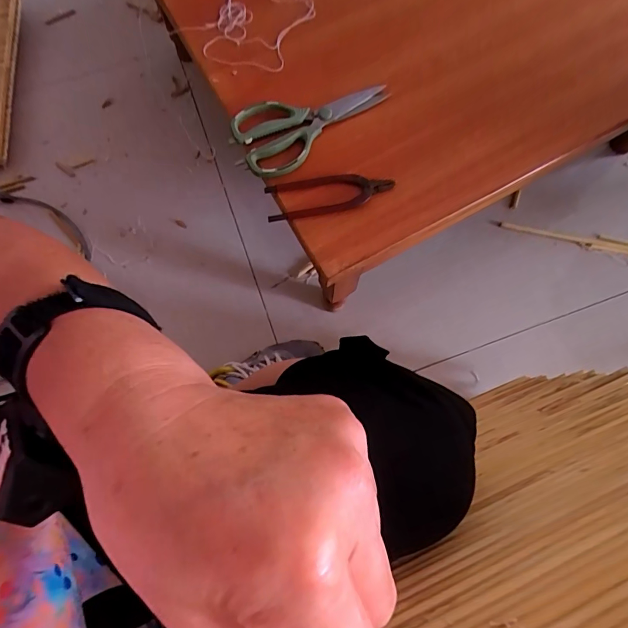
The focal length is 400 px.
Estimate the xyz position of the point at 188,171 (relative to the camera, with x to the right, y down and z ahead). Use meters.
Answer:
(-0.249, -0.283, 0.802)

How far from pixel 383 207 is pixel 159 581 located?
0.445m

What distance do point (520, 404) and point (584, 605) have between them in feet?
0.760

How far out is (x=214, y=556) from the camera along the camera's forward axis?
0.098 metres

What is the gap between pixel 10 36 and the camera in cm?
77.7

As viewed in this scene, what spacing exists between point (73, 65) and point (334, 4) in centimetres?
60.6

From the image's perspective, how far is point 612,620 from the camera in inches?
10.28

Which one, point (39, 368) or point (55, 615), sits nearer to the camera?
point (39, 368)

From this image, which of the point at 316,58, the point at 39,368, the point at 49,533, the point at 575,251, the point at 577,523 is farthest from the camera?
the point at 575,251

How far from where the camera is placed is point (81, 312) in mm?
168

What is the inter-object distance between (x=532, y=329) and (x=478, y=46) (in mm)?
436

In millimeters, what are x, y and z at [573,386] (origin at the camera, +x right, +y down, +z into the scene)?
(296, 83, 461)

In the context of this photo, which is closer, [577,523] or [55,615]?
[55,615]

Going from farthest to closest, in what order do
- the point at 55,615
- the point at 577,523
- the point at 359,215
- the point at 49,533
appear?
the point at 359,215, the point at 577,523, the point at 49,533, the point at 55,615

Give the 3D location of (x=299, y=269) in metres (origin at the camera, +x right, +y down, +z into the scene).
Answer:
(-0.027, -0.080, 0.724)

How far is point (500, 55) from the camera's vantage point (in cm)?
52.5

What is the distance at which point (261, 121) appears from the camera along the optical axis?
51.0 centimetres

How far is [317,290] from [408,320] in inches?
6.51

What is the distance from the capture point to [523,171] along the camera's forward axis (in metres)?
0.495

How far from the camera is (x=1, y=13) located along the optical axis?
29.92 inches

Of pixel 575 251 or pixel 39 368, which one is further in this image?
pixel 575 251

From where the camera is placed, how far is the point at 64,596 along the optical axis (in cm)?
21.5

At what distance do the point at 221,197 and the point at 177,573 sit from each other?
0.756 m
